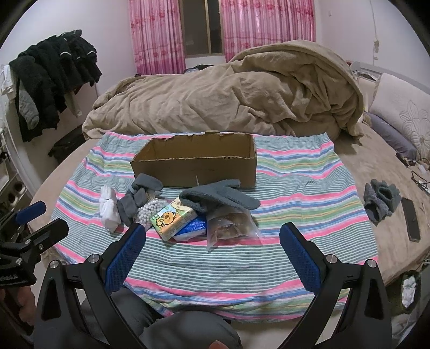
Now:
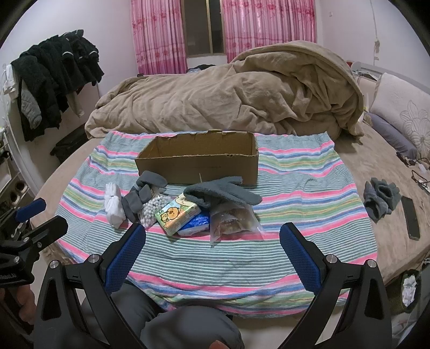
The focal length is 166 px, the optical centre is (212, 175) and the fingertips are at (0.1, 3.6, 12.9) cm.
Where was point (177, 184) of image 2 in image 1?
[173, 187]
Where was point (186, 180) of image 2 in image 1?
[183, 183]
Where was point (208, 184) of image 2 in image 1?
[204, 188]
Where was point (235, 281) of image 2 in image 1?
[232, 287]
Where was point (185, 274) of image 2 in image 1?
[181, 280]
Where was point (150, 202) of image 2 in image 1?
[146, 206]
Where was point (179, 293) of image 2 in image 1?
[175, 299]
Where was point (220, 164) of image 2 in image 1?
[217, 167]
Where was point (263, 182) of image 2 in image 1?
[262, 185]
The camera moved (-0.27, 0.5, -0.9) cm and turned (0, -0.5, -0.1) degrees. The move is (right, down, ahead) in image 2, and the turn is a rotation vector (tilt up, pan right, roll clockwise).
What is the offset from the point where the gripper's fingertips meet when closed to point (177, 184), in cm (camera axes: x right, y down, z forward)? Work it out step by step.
Match in image 1: (173, 187)
Lens distortion: small
With the camera's turn undone = (173, 187) rotated by (0, 0.5, 0.1) degrees = (175, 187)
Shift in y = 187 - 184 = 3 px, too small to triangulate
Depth by eye ~ 35.0 cm
Right of the camera = (x - centre x) * depth / focal length = (177 - 212) * 35.0 / 166 = -7.4 cm
Down from the camera = (y - centre y) * depth / focal length = (184 - 175) * 35.0 / 166 = 1.9 cm
Offset = (right, down, depth) - fingertips = (-7.4, 1.9, 35.0) - (0.1, 3.6, 12.9) = (-7.5, -1.7, 22.1) cm
Between the fingers? no
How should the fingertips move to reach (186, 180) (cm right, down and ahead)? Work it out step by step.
Match in image 1: (183, 183)
Lens distortion: small
With the camera's turn undone = (183, 183) rotated by (0, 0.5, 0.1) degrees = (184, 183)
Shift in y = 183 - 180 = 3 px, too small to triangulate
Depth by eye ~ 33.7 cm
Right of the camera = (x - centre x) * depth / focal length = (186 - 212) * 33.7 / 166 = -5.3 cm
Down from the camera = (y - centre y) * depth / focal length = (180 - 175) * 33.7 / 166 = 1.0 cm
Offset = (right, down, depth) - fingertips = (-5.3, 1.0, 33.7) - (0.1, 3.6, 12.9) = (-5.4, -2.6, 20.8) cm
Between the fingers? no
